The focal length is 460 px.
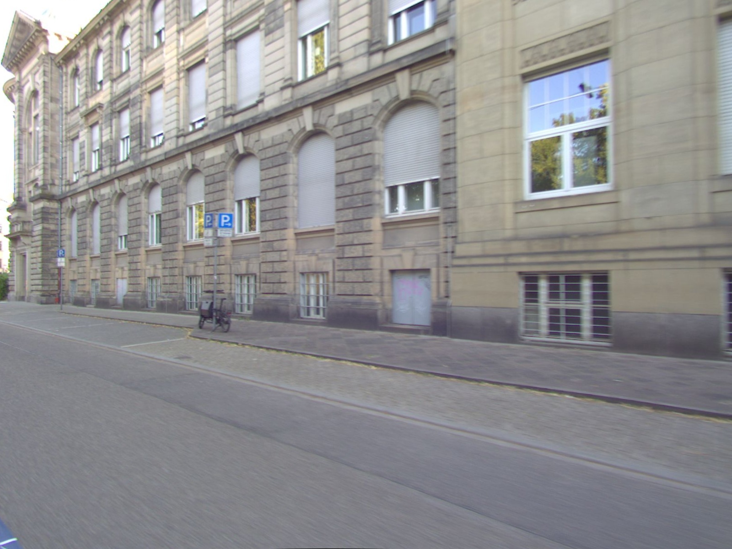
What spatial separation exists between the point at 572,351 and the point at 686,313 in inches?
74.2

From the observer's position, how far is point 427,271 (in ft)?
38.5

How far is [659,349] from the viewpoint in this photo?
8267 mm

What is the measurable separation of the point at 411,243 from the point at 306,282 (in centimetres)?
417

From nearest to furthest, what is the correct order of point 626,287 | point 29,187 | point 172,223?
1. point 626,287
2. point 172,223
3. point 29,187

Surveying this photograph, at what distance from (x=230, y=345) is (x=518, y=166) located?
761cm

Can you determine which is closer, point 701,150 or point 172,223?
point 701,150

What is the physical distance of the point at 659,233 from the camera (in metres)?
8.36

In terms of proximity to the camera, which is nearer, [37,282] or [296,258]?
[296,258]

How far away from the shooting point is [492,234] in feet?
33.5

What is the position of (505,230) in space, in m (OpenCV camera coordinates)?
(2.99, -0.93, 10.07)

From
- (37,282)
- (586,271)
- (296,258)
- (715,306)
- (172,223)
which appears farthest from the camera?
(37,282)

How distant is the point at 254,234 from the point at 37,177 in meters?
24.2

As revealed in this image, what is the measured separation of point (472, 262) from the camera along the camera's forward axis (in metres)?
10.4

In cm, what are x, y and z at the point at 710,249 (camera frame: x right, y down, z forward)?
(562, -40, 790)

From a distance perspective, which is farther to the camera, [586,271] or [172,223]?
[172,223]

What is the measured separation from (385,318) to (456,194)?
3.65 metres

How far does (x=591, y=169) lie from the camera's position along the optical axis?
10.4 metres

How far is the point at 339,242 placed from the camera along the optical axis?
518 inches

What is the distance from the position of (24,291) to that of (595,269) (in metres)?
35.4

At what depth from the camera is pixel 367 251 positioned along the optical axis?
41.0ft

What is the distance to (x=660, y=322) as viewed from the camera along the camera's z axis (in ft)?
27.2

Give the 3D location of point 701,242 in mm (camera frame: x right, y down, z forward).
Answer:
(5533, -521, 7986)
